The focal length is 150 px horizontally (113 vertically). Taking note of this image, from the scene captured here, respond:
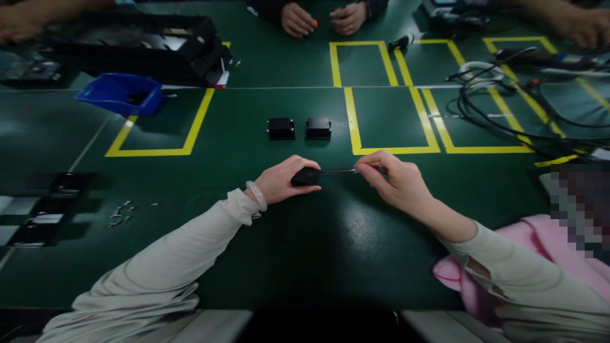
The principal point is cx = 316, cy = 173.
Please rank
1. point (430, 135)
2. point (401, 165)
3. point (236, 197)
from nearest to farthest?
point (401, 165), point (236, 197), point (430, 135)

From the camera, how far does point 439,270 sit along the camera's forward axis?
22.9 cm

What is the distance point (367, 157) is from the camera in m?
0.186

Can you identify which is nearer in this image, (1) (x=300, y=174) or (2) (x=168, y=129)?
(1) (x=300, y=174)

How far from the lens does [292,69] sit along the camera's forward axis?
0.458 meters

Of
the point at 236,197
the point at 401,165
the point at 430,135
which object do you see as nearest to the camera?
the point at 401,165

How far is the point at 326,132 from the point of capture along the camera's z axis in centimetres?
33.5

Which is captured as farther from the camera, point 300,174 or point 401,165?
point 300,174

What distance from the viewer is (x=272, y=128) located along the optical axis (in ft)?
1.032

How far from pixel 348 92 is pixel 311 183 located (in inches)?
13.88

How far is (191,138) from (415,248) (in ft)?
1.797

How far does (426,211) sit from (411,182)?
5.6 centimetres

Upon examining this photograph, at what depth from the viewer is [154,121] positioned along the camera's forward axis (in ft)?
1.261

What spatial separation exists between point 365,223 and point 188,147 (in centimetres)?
43.3

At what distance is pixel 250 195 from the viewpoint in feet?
0.754

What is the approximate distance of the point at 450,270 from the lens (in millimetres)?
227

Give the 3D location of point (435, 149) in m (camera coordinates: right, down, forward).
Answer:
(0.259, -0.069, 0.329)

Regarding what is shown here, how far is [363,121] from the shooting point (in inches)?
41.45

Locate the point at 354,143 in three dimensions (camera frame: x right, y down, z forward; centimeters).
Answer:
(8.6, -9.0, 33.7)

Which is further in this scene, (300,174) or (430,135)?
(430,135)

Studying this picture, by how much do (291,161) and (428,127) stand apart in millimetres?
347

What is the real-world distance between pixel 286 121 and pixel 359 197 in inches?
9.96

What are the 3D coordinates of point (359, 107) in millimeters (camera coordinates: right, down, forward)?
(289, -590, 1026)
